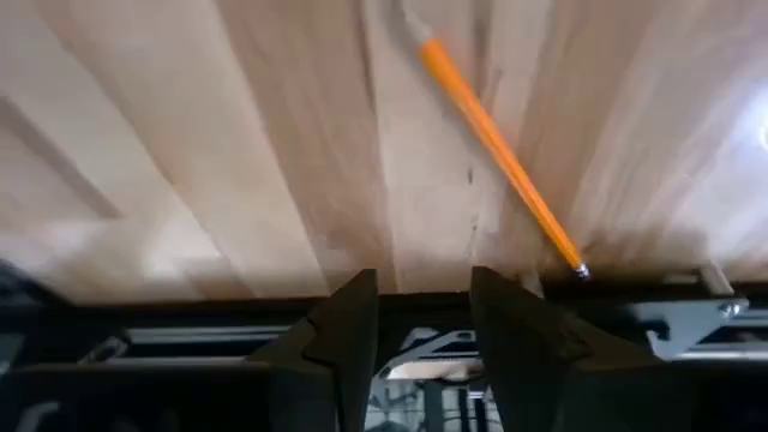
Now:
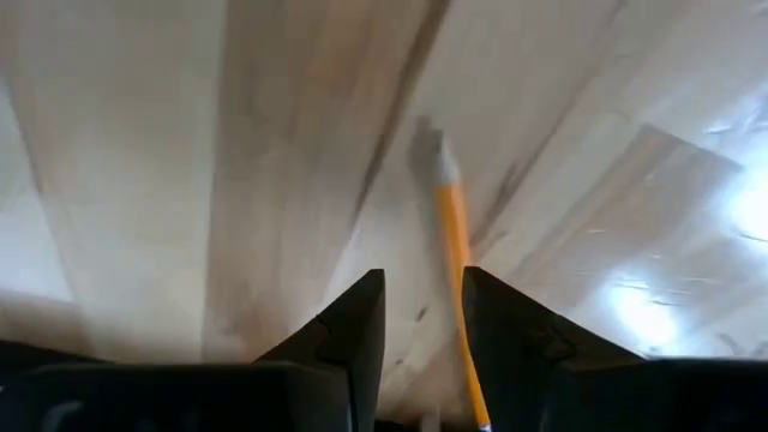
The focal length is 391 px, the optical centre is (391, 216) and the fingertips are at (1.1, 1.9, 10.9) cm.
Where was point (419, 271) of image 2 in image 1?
[447, 137]
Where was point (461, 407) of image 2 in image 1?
[552, 255]
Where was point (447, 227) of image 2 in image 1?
[448, 87]
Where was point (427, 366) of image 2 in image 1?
[500, 225]
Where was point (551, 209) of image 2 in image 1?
[531, 29]
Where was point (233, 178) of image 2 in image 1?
[277, 120]
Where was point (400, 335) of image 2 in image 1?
[462, 203]
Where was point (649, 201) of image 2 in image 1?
out of view
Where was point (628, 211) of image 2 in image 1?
out of view
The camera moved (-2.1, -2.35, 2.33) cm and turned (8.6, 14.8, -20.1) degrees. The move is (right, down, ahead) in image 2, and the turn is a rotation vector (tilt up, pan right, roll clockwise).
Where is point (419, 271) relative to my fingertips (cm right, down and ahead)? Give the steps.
In image 1: (447, 137)
Lens distortion: small
Without the rotation = (447, 137) rotated by (-8.6, -14.8, 20.1) degrees = (360, 202)
Disparity in y = 202 - 271 = -69 px
Pixels from centre = 202 - 216 = -14 px
Depth = (focal length * move down - pixels from centre * move ahead) / disparity = (391 * (-2.35) - (-14) * 2.33) / (-69) = (-918.85 - (-32.62)) / (-69) = -886.23 / (-69) = 12.8 cm
Right of the camera = (x - centre x) * depth / focal length = (419 - 391) * 12.8 / 391 = 0.9 cm
Down from the camera = (y - centre y) * depth / focal length = (271 - 216) * 12.8 / 391 = 1.8 cm
From the fingertips = (right, down, depth) - fingertips = (0.9, 1.8, 12.8) - (1.1, 1.9, 10.9) = (-0.2, -0.1, 1.9) cm
Between the fingers? no
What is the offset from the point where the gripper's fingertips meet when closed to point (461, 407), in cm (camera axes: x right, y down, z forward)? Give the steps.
In image 1: (552, 255)
Lens distortion: small
Without the rotation = (552, 255) rotated by (-8.6, -14.8, 20.1) degrees = (416, 345)
Disparity in y = 345 - 407 = -62 px
Pixels from centre = 345 - 216 = 129 px
Depth = (focal length * move down - pixels from centre * move ahead) / disparity = (391 * (-2.35) - 129 * 2.33) / (-62) = (-918.85 - 300.57) / (-62) = -1219.42 / (-62) = 19.7 cm
Right of the camera = (x - centre x) * depth / focal length = (461 - 391) * 19.7 / 391 = 3.5 cm
Down from the camera = (y - centre y) * depth / focal length = (407 - 216) * 19.7 / 391 = 9.6 cm
From the fingertips = (right, down, depth) - fingertips = (3.5, 9.6, 19.7) - (1.1, 1.9, 10.9) = (2.4, 7.7, 8.8) cm
Between the fingers? no
